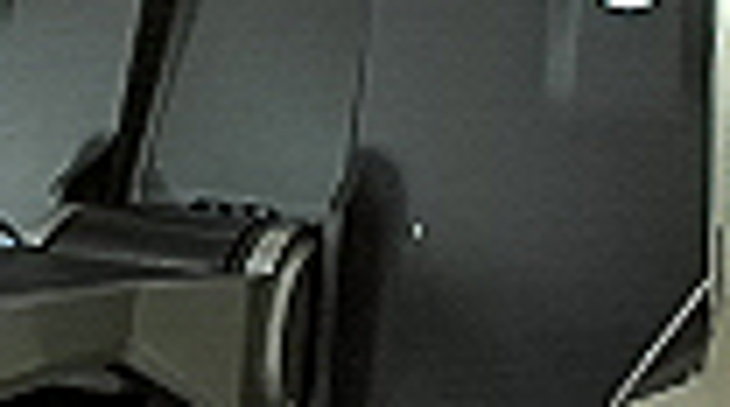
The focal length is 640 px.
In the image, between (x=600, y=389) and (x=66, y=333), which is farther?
(x=600, y=389)

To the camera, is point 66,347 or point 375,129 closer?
point 66,347

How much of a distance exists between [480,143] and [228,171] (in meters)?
0.19

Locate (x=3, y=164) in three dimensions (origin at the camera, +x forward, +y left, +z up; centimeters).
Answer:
(52.0, 28.9, 3.2)

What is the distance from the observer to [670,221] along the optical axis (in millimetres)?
374

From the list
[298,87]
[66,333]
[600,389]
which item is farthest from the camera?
[298,87]

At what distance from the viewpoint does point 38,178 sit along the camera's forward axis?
0.51 m

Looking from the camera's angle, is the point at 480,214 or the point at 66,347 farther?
the point at 480,214

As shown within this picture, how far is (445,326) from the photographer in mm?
393

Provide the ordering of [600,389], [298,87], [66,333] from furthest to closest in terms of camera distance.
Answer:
[298,87], [600,389], [66,333]

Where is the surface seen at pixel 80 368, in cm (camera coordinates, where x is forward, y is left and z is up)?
(24.2, 10.4, -6.0)

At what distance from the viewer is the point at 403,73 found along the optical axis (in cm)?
42.4

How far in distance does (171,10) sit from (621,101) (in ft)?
1.15

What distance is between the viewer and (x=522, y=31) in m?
0.41

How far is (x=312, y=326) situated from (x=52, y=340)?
7.19 inches

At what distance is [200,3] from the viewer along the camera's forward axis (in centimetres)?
50.7

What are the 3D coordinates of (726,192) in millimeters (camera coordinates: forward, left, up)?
(621, -362, 11)

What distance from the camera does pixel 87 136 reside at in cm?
50.1

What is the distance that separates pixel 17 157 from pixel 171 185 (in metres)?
0.13

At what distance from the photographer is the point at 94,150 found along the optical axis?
495 mm

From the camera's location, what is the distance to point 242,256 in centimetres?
34.7

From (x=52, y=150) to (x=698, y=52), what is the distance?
474mm

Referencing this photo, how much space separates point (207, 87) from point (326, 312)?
20.7 centimetres
